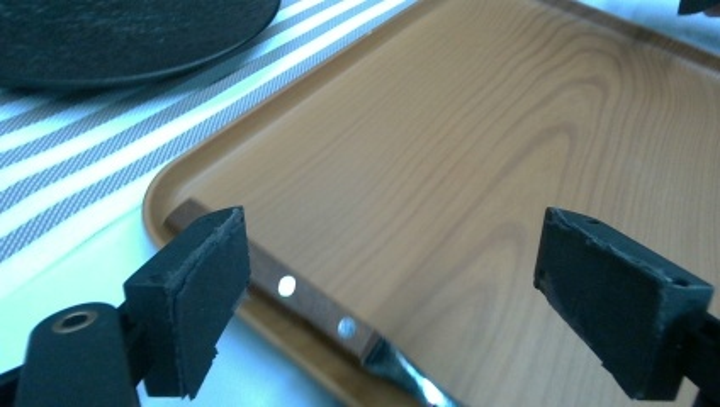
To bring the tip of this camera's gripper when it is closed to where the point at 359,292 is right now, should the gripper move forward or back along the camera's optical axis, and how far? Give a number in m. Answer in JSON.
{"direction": "forward", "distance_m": 0.036}

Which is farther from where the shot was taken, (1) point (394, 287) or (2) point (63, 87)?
(2) point (63, 87)

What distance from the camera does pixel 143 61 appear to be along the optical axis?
0.678ft

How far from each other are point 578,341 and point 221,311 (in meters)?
0.14

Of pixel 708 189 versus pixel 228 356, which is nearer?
pixel 228 356

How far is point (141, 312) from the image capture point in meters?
0.06

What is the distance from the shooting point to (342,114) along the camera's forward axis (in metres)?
0.21

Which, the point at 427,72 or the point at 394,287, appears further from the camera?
the point at 427,72

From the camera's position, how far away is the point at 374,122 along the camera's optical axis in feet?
0.69

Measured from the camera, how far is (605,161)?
0.704 ft

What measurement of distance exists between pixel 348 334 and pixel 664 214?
184 millimetres

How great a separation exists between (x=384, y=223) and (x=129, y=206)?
0.378 feet

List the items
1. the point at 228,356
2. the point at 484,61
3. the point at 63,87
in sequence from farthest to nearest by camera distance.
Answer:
the point at 484,61
the point at 63,87
the point at 228,356

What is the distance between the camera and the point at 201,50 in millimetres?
215

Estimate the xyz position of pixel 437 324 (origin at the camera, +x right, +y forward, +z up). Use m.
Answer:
(0.031, 0.144, -0.048)

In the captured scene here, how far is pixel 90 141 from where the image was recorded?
0.603 ft

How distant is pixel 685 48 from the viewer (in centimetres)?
30.1

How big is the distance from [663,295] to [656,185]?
0.19m

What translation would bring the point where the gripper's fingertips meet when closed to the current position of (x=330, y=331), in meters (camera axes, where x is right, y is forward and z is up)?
(-0.021, 0.020, -0.040)

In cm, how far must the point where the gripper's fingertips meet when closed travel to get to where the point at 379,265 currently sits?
4.9

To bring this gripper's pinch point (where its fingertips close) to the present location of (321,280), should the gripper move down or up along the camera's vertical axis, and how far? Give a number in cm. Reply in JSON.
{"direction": "down", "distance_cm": 2.5}

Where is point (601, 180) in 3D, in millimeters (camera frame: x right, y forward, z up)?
(137, 205, 13)

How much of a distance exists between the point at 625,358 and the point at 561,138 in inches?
7.29

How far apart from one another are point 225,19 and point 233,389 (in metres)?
0.23

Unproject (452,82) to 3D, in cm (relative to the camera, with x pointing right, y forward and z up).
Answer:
(6.3, 24.5, 8.1)

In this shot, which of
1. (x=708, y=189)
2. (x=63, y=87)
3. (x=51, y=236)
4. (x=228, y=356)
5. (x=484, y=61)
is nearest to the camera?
(x=228, y=356)

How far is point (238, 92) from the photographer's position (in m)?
0.22
